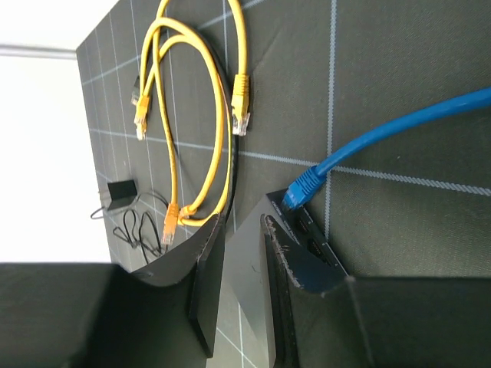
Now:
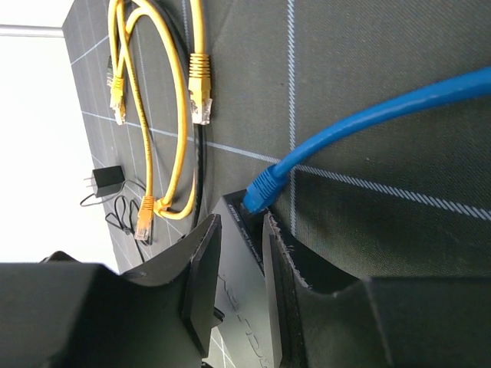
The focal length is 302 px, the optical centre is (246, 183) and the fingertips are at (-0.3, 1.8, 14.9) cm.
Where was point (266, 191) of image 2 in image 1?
[308, 187]
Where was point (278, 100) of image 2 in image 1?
[317, 114]
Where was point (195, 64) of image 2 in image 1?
[238, 83]
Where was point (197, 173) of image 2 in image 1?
[231, 179]
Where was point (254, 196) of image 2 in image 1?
[296, 193]
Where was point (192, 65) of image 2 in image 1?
[235, 84]
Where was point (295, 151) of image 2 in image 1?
[336, 153]
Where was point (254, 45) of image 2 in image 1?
[296, 69]
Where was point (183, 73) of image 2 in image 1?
[224, 91]
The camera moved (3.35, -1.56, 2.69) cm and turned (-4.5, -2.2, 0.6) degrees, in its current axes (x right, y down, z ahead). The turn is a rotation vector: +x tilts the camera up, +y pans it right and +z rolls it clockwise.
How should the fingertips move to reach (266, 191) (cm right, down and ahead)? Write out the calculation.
Match in image 1: (308, 187)
Lens distortion: small
With the camera's turn undone = (308, 187) rotated by (4.5, 2.2, -0.6) degrees = (320, 162)
Parallax in x = 320 - 266 = 54 px
Pixels from centre = 320 - 246 = 74 px
Depth = (focal length * move right - pixels from centre * move ahead) / parallax = (302 * 3.35 - 74 * 2.69) / 54 = (1011.7 - 199.06) / 54 = 812.64 / 54 = 15.0 cm
Right of the camera = (x - centre x) * depth / focal length = (266 - 246) * 15.0 / 302 = 1.0 cm
Down from the camera = (y - centre y) * depth / focal length = (191 - 183) * 15.0 / 302 = 0.4 cm
From the fingertips = (right, down, depth) - fingertips = (1.0, 0.4, 15.0) - (-0.3, 1.8, 14.9) = (1.3, -1.4, 0.1) cm
Is that point where the fingertips would close? maybe
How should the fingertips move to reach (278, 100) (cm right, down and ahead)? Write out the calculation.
Match in image 1: (317, 114)
Lens distortion: small
With the camera's turn undone = (317, 114) rotated by (4.5, 2.2, -0.6) degrees = (330, 87)
Parallax in x = 330 - 278 = 52 px
Pixels from centre = 330 - 246 = 84 px
Depth = (focal length * move right - pixels from centre * move ahead) / parallax = (302 * 3.35 - 84 * 2.69) / 52 = (1011.7 - 225.96) / 52 = 785.74 / 52 = 15.1 cm
Right of the camera = (x - centre x) * depth / focal length = (278 - 246) * 15.1 / 302 = 1.6 cm
Down from the camera = (y - centre y) * depth / focal length = (100 - 183) * 15.1 / 302 = -4.1 cm
From the fingertips = (right, down, depth) - fingertips = (1.6, -4.1, 15.1) - (-0.3, 1.8, 14.9) = (1.9, -5.9, 0.2) cm
Is that point where the fingertips would close? no
